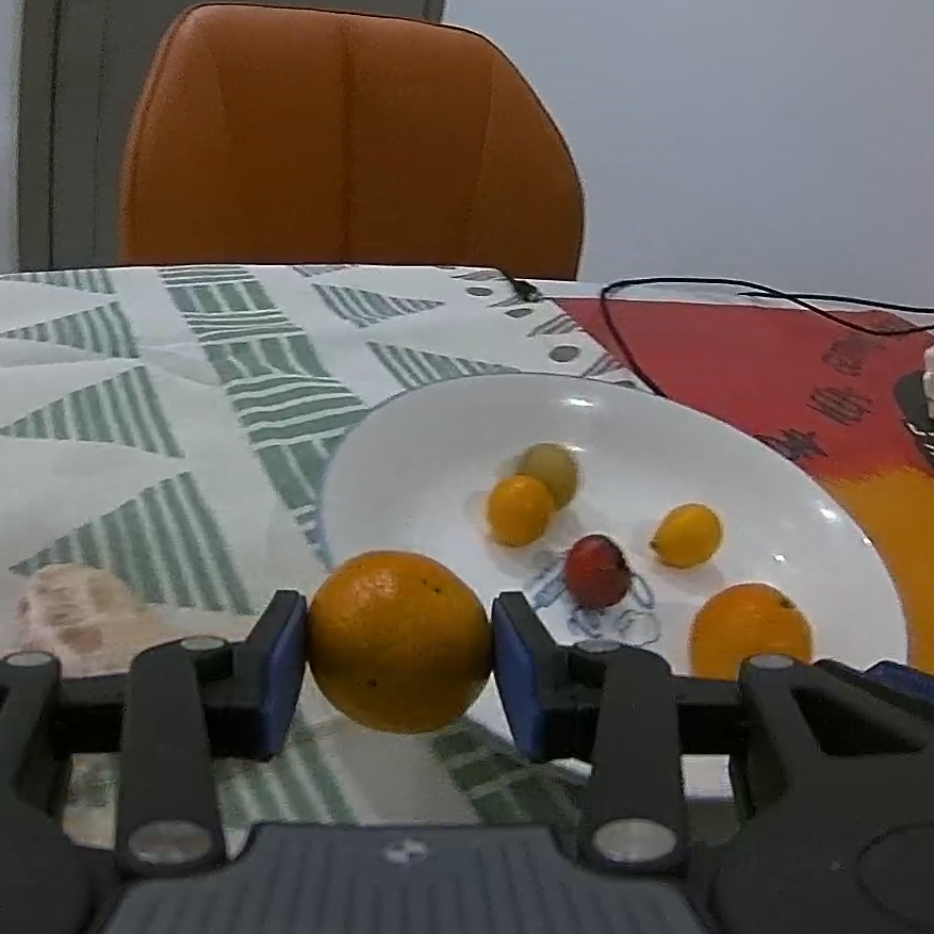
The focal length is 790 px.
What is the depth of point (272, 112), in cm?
67.8
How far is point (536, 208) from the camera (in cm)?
78.9
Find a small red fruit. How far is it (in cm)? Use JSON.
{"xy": [599, 577], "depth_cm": 25.5}
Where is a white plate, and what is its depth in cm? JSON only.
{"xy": [409, 481], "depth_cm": 28.2}
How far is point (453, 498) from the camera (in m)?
0.293
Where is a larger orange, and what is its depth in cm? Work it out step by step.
Position in the image: (397, 635)
Edges: (399, 552), (399, 732)
Apparent span = 732 − 552 = 180 px
True span ≈ 3.1 cm
Distance = focal length × true span / apparent span = 790 × 3.1 / 180 = 13.6 cm
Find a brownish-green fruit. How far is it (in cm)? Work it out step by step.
Position in the image: (545, 462)
Edges: (528, 448), (575, 491)
Apparent span = √((575 − 528)² + (491 − 448)²) = 64 px
True span ≈ 2.5 cm
Distance = focal length × true span / apparent span = 790 × 2.5 / 64 = 30.9 cm
